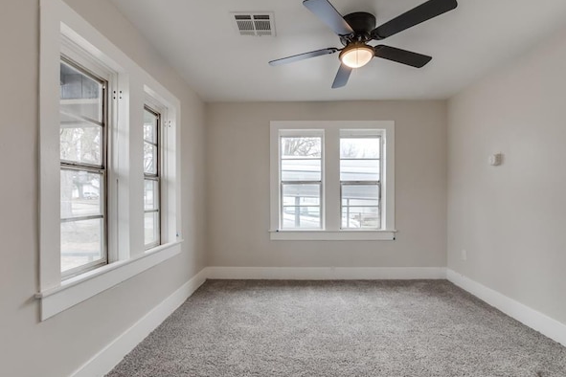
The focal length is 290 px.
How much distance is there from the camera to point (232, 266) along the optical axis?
4.10 metres

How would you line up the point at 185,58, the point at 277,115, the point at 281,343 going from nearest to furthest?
1. the point at 281,343
2. the point at 185,58
3. the point at 277,115

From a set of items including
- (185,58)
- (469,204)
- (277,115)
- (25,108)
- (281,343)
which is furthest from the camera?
(277,115)

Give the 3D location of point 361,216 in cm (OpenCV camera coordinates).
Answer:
(113, 41, 412)

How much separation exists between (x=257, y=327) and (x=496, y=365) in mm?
1828

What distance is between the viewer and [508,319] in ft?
8.75

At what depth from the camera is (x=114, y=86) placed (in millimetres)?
2224

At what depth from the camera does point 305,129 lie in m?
4.08

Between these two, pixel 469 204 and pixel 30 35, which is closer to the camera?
pixel 30 35

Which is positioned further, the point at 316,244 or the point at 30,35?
the point at 316,244

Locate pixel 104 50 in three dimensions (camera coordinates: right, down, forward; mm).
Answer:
(-1175, -914, 1973)

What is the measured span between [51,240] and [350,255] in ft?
11.1

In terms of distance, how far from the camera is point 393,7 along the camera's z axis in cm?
202

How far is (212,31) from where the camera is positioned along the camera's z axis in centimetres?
236

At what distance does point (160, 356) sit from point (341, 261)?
2580 mm

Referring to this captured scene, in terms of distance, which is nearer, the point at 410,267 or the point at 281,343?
the point at 281,343

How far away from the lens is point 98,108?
84.3 inches

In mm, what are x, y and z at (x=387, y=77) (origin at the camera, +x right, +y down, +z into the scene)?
(1161, -1234, 3204)

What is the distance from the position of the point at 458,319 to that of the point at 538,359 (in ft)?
2.28

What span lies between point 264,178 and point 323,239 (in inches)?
47.0

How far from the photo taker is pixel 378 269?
401 cm

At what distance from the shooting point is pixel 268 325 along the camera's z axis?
2.62 meters

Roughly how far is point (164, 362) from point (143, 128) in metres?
1.80
